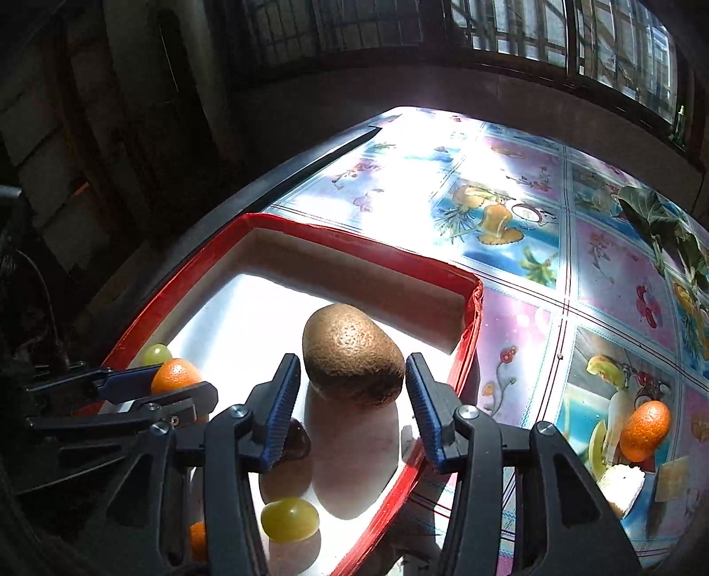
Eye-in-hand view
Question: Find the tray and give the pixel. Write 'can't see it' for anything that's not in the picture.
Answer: (470, 336)

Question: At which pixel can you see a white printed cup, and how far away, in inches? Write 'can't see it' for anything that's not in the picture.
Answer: can't see it

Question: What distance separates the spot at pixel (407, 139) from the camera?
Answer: About 14.4 inches

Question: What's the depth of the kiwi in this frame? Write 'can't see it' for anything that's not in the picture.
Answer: About 4.4 inches

